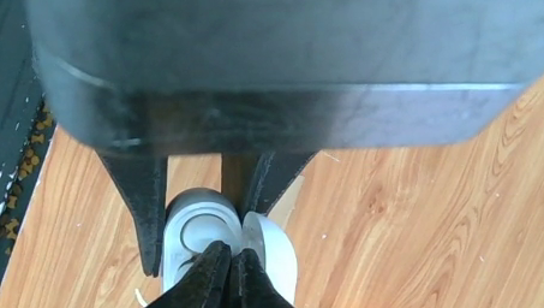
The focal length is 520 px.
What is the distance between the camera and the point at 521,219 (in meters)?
0.52

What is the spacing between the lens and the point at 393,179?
1.528 feet

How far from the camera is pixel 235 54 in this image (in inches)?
1.27

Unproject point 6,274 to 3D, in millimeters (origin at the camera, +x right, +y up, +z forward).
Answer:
(-199, -90, 371)

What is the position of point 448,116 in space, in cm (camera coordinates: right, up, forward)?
(1.3, 0.3, 4.0)

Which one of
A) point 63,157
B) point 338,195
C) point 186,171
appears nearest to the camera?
point 63,157

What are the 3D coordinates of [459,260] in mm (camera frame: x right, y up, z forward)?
(182, -104, 502)

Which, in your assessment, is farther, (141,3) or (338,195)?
(338,195)

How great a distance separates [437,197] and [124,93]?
0.48 meters

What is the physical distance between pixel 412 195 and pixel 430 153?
0.136 ft

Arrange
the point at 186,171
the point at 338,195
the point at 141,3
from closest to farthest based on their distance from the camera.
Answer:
the point at 141,3 → the point at 186,171 → the point at 338,195

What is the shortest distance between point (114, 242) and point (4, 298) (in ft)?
0.30

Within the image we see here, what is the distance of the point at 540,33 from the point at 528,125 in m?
0.52

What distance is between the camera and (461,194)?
0.49 m

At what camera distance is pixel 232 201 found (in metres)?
0.17

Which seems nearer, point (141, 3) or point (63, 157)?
point (141, 3)

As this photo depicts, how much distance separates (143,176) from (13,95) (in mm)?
278

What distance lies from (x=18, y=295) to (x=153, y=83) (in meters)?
0.41

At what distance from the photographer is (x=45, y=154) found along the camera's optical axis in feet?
1.23

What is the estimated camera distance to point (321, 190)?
1.458 feet

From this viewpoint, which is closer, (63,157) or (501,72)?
(501,72)

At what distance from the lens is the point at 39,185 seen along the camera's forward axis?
0.37m

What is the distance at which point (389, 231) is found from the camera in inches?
18.59
